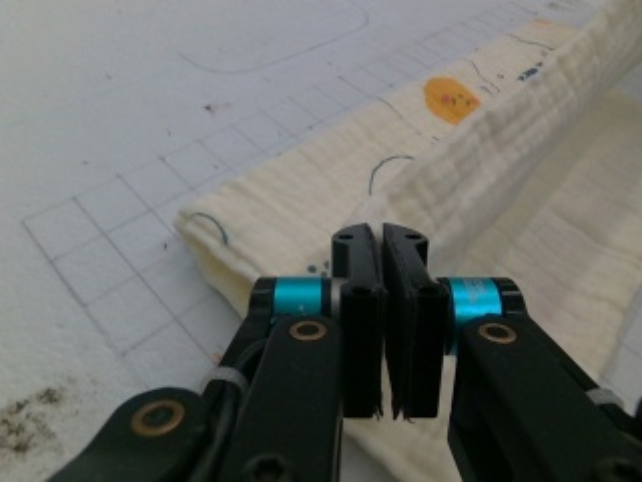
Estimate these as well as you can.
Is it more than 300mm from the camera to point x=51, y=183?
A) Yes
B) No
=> B
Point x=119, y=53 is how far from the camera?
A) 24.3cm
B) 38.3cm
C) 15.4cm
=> A
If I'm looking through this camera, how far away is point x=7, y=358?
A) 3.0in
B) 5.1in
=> B
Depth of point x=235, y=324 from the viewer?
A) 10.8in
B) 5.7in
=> B
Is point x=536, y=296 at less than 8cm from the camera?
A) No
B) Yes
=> A
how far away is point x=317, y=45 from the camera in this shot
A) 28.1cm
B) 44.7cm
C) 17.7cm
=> A
